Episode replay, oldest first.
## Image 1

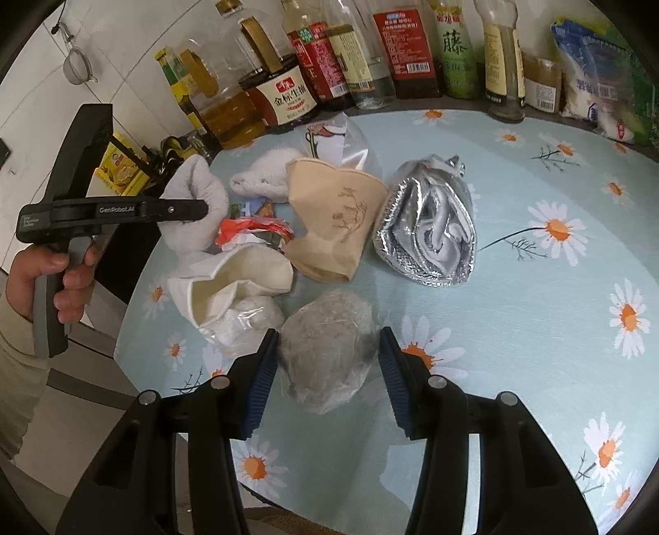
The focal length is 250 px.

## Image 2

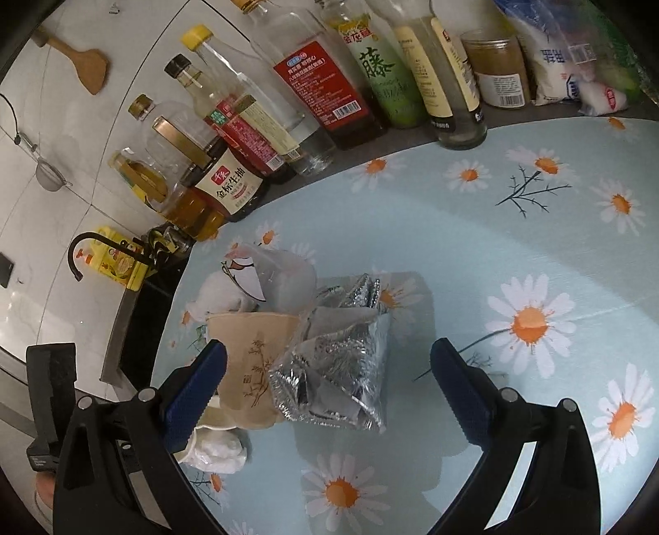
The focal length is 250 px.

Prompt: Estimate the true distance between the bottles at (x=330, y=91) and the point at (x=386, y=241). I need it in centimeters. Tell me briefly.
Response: It's about 18.0 cm.

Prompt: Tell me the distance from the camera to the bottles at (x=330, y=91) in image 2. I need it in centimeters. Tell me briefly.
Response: It's roughly 22.4 cm from the lens.

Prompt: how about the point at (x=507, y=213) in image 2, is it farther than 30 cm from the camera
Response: no

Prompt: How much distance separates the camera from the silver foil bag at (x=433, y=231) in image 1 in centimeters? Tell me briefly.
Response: Close to 12.8 cm.

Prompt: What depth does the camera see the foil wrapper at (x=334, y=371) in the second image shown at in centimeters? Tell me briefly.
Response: Somewhere near 11.5 cm.

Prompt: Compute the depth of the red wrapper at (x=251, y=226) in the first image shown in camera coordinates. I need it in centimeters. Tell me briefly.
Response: It's roughly 18.4 cm from the lens.

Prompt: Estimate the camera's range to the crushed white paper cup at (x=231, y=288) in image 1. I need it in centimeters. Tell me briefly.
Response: Its depth is about 15.0 cm.

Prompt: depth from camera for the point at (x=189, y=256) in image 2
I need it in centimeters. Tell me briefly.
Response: The point at (x=189, y=256) in image 2 sits about 46.6 cm away.

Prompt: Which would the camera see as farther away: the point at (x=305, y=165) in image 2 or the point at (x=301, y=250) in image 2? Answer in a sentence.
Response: The point at (x=305, y=165) in image 2 is the more distant one.

